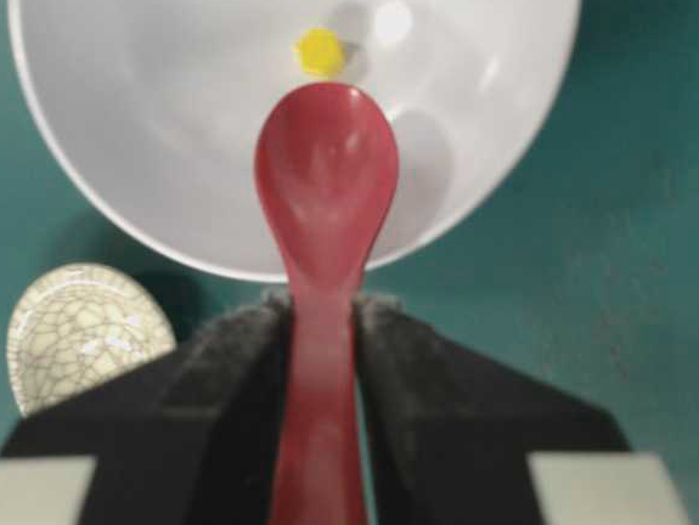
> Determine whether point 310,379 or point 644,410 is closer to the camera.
The closer one is point 310,379.
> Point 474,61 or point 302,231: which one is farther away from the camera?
Point 474,61 is the more distant one.
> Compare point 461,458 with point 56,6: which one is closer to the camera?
The closer one is point 461,458.
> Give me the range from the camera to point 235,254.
Around 215 millimetres.
